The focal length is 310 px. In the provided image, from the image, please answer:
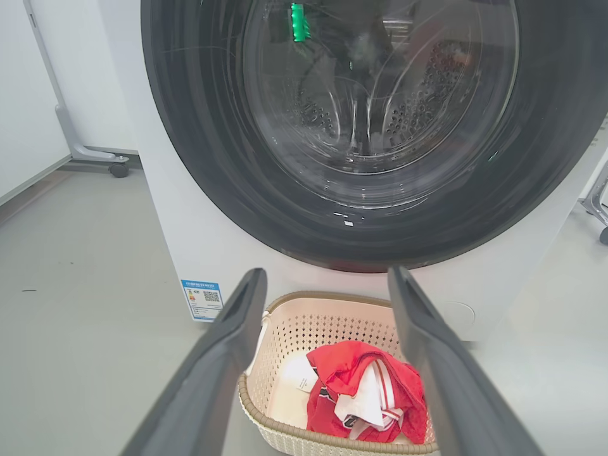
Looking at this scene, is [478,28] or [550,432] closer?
[478,28]

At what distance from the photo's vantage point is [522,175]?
341 mm

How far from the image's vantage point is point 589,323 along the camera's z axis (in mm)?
724

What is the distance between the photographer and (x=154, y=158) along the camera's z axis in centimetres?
43.7

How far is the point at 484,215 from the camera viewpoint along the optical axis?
0.371 m

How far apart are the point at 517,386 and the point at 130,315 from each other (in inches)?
29.20

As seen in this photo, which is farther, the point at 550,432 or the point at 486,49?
the point at 550,432

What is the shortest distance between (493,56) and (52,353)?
2.338ft

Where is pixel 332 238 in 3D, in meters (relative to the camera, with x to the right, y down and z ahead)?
(0.041, 0.015, 0.424)

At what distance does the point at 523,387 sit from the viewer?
1.832 ft

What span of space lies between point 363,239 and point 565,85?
27.2 cm

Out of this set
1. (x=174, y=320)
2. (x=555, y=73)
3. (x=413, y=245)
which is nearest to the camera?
(x=555, y=73)

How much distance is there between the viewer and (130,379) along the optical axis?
0.465 metres

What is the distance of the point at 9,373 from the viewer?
1.443 ft

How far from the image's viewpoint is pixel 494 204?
363mm

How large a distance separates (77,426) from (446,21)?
2.184 feet

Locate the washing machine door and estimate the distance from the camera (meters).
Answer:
(201,145), 0.394 meters

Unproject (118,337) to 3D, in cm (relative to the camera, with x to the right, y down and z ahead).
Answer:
(-30.5, 18.1, 51.2)
